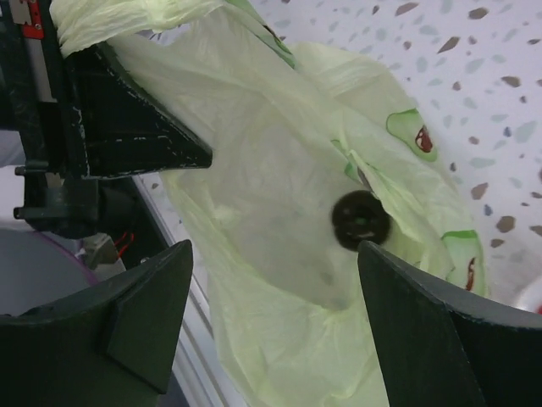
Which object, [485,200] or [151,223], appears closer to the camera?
[485,200]

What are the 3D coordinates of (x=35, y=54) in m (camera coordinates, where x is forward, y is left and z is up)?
(0.147, 0.108, 0.069)

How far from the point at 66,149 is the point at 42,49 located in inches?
1.96

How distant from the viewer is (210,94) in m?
0.215

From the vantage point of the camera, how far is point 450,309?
72 mm

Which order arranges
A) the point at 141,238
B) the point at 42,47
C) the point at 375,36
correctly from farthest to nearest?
the point at 141,238 > the point at 375,36 > the point at 42,47

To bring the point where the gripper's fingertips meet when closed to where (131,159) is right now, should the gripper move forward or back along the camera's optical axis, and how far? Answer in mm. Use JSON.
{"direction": "forward", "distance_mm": 53}

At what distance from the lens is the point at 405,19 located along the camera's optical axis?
0.400 metres

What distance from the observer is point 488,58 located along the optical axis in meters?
0.360

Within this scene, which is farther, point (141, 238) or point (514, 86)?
point (141, 238)

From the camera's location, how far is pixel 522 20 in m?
0.355

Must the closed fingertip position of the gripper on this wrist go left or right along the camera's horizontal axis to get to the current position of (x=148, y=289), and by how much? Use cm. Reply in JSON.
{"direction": "left", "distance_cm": 3.7}

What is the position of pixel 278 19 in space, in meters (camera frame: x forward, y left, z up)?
(0.463, -0.001, 0.264)

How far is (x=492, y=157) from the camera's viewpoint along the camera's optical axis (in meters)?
0.343

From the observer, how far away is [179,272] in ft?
0.419

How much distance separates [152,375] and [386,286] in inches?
3.12

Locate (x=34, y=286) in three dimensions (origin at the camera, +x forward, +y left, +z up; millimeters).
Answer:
(521, 385, -122)

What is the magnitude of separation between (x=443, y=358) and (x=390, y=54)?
405mm

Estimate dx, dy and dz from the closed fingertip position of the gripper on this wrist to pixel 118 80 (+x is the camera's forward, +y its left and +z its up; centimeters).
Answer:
(2.6, 8.3, 8.6)

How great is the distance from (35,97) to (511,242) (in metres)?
0.393

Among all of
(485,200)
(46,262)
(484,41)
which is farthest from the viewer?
(46,262)

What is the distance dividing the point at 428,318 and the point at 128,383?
7.8 centimetres

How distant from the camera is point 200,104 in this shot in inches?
8.58

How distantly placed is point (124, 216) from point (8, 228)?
0.124 m

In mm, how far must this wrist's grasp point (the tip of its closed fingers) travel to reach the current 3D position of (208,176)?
126

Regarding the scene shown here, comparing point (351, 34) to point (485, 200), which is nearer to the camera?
point (485, 200)

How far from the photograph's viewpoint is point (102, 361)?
2.87 inches
